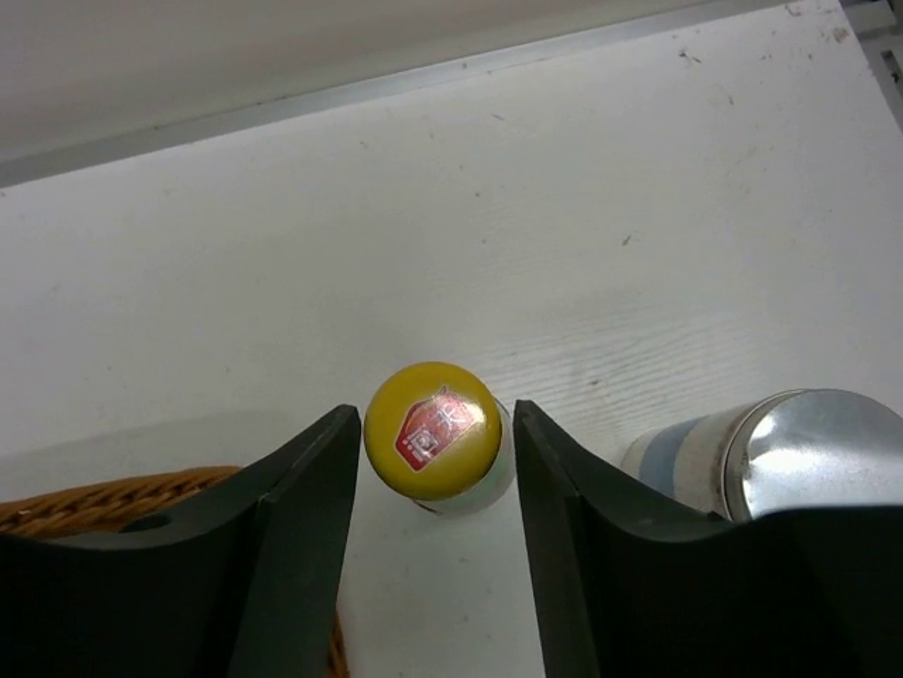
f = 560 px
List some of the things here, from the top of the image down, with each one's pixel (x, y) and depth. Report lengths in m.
- silver lidded jar: [796, 448]; 0.165 m
- brown wicker basket: [109, 506]; 0.260 m

